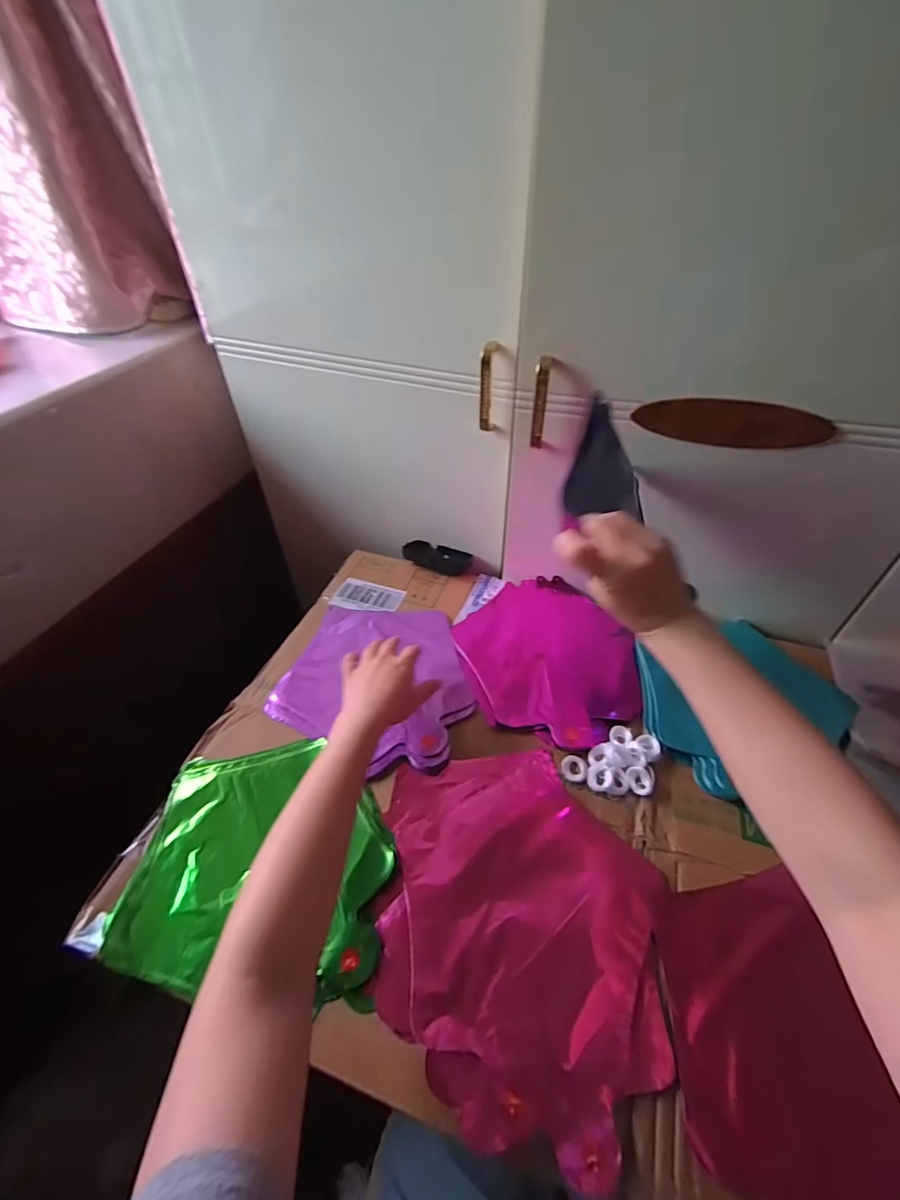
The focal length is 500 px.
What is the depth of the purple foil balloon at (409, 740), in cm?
62.5
